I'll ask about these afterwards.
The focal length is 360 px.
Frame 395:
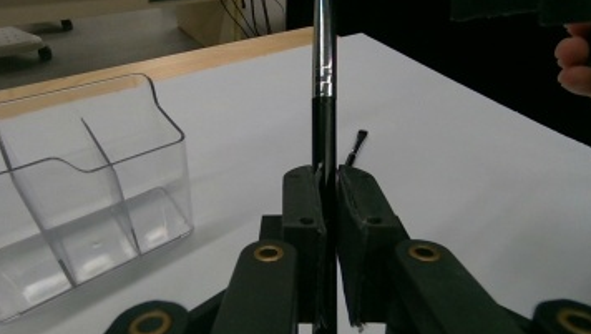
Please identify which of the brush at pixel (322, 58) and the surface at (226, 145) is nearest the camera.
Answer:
It looks like the brush at pixel (322, 58) is nearer.
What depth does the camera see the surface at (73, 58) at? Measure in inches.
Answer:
Somewhere near 64.8 in.
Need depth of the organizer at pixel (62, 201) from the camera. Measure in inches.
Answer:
It's roughly 7.1 in from the lens.
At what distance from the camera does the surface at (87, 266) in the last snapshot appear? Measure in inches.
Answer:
8.5 in, roughly.
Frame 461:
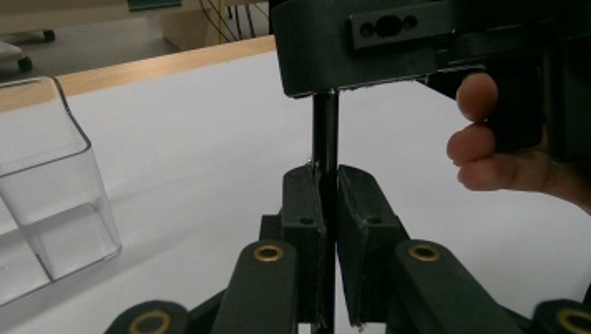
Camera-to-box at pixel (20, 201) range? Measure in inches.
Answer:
Looks like 6.8 in.
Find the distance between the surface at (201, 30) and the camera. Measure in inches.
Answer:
Maybe 67.1 in.
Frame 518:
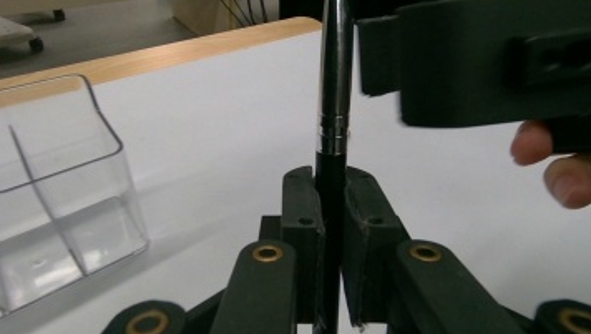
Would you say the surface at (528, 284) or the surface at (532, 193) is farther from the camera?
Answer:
The surface at (532, 193) is the farther one.
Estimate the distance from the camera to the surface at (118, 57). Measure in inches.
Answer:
I'd estimate 18.1 in.
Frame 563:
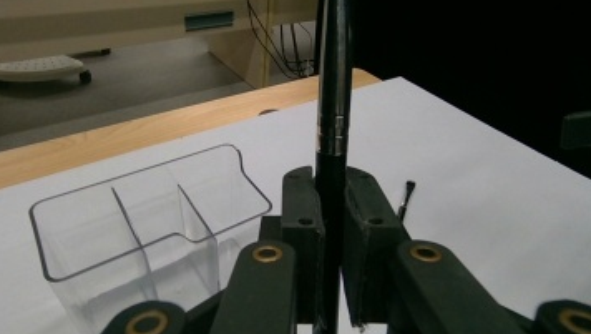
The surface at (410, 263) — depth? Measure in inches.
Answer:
2.6 in, roughly.
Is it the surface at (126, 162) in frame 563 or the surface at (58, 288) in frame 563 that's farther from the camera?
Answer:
The surface at (126, 162) in frame 563.
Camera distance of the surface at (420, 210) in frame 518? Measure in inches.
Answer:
11.6 in.
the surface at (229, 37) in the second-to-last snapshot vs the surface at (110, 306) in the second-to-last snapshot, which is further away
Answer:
The surface at (229, 37) in the second-to-last snapshot, it's more distant.
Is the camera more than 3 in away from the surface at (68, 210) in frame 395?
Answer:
Yes
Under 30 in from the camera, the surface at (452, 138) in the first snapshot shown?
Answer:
Yes
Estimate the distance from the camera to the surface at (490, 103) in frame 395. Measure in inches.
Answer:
It's about 18.5 in away.
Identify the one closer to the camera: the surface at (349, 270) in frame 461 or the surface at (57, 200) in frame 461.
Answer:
Looks like the surface at (349, 270) in frame 461.
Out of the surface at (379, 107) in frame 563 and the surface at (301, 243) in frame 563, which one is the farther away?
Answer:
Farther: the surface at (379, 107) in frame 563
